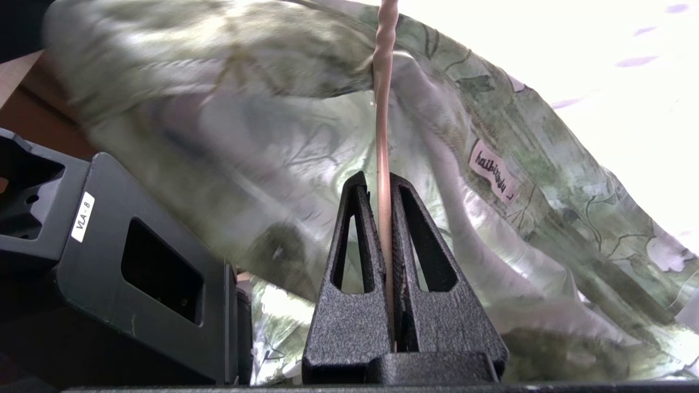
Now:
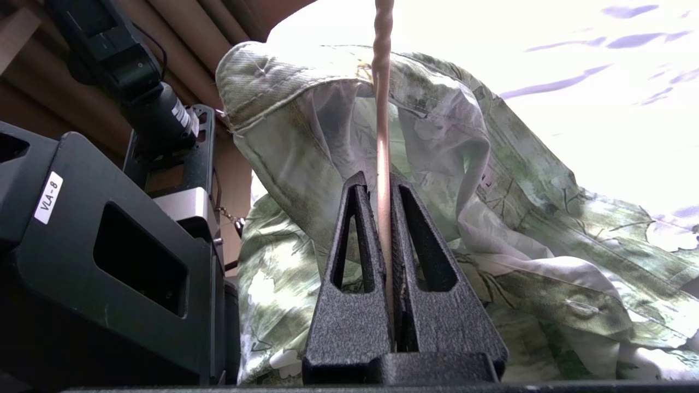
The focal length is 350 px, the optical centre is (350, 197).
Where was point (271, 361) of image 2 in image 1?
[284, 370]
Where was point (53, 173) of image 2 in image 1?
[86, 194]
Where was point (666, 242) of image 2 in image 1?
[660, 261]
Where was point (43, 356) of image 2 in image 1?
[74, 363]
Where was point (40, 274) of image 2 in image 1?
[77, 290]
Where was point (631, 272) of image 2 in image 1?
[632, 294]
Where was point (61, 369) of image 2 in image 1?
[89, 374]
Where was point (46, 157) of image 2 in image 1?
[79, 178]
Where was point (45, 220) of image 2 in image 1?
[80, 239]
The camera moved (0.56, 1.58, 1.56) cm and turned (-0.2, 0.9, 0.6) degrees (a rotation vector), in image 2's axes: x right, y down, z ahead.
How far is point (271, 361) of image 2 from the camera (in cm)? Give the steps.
Match in image 1: (284, 370)
Lens distortion: small
With the camera's turn undone = (284, 370) rotated by (0.2, -0.9, -0.6) degrees = (280, 370)
Disparity in x = 280 - 271 = 9 px, too small to triangulate
Depth by eye ≈ 32.5 cm
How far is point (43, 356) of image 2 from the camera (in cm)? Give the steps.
Match in image 1: (74, 363)
Lens distortion: small
With the camera's turn undone = (74, 363) rotated by (0.2, -0.9, -0.6) degrees = (67, 367)
Disparity in x = 67 - 43 = 24 px
Pixels from centre = 67 - 350 = -283 px
Depth = (focal length · move right - pixels from centre · move ahead) / disparity = (350 · 0.56 - (-283) · 1.56) / 24 = (196 - (-441.48)) / 24 = 637.48 / 24 = 26.6 cm
